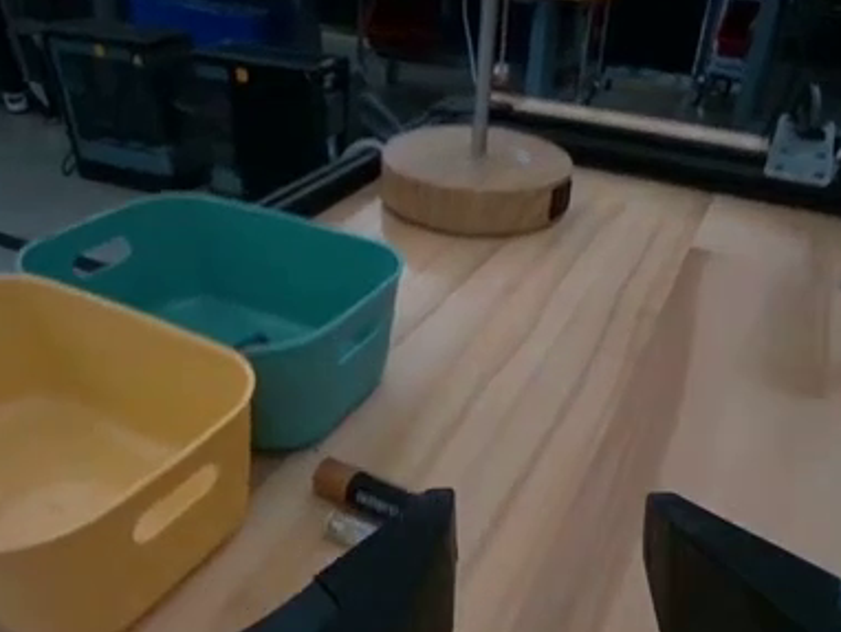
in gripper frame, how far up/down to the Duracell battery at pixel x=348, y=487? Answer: 7.1 cm down
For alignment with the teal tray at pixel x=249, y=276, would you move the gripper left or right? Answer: Left
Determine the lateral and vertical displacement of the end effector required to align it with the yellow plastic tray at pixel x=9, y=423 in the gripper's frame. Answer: 21.1 cm left, then 5.8 cm down
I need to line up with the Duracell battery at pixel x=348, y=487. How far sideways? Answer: 6.2 cm left
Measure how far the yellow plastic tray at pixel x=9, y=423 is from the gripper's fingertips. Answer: 28.4 cm
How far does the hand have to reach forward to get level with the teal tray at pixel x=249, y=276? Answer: 27.2 cm
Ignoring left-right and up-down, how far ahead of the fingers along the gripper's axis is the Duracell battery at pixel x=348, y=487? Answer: 14.8 cm
